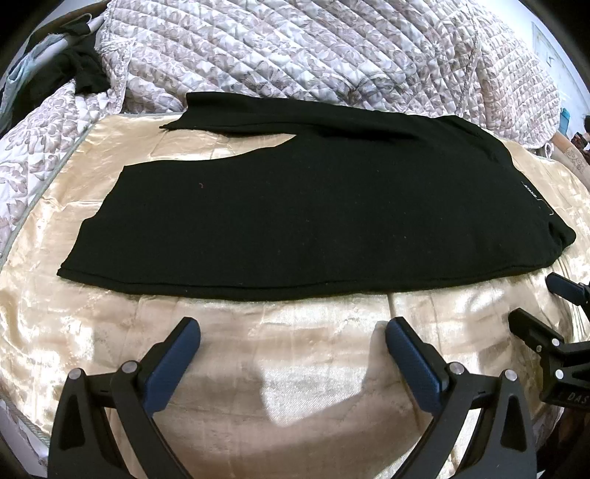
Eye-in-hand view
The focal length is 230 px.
Which object lies further away from the lens, the surface at column 331, row 386 or the surface at column 367, row 271?
=> the surface at column 367, row 271
For this image, determine the depth of the surface at column 379, row 287.
=> approximately 11.6 centimeters
How far away does the surface at column 482, row 295 sit from the point where this was shot?
=> approximately 10.9 centimeters
Which of the two, the surface at column 465, row 310 or the surface at column 225, row 151, is further from the camera?
=> the surface at column 225, row 151
Is the surface at column 140, row 351 less than 20 centimeters away from where the picture was taken?
=> yep
